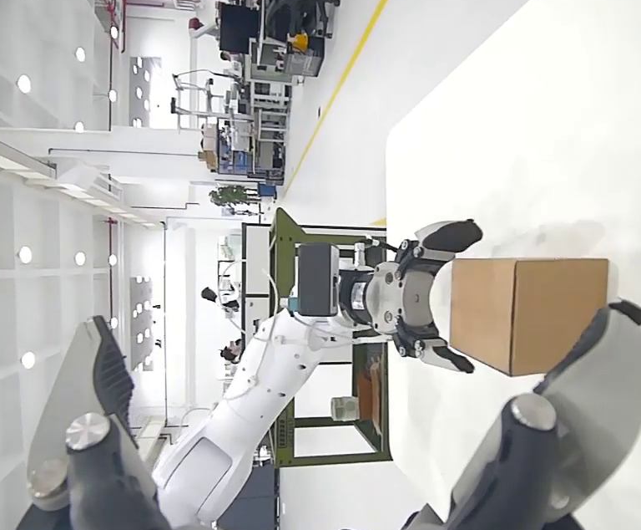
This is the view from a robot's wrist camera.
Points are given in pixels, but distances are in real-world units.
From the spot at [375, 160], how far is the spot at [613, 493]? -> Around 218.5 cm
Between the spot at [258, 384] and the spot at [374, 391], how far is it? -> Around 68.8 cm
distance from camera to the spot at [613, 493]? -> Around 26.8 cm
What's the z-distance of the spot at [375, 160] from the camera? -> Around 231.0 cm
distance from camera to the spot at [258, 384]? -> Around 50.8 cm
